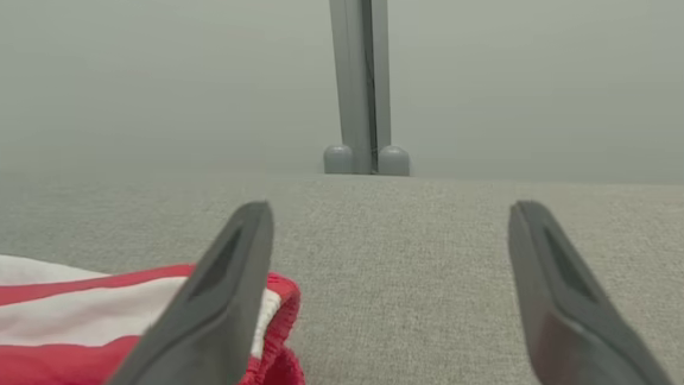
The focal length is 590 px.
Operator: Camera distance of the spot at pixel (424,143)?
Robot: about 74 centimetres
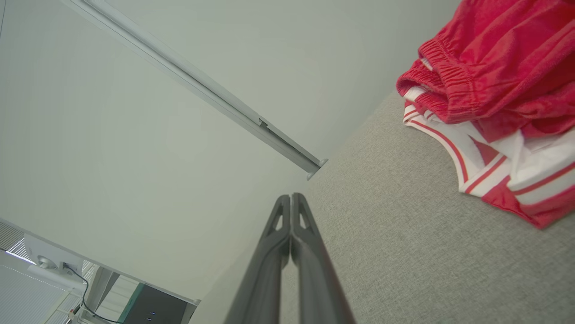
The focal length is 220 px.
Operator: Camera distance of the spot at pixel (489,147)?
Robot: about 18 centimetres
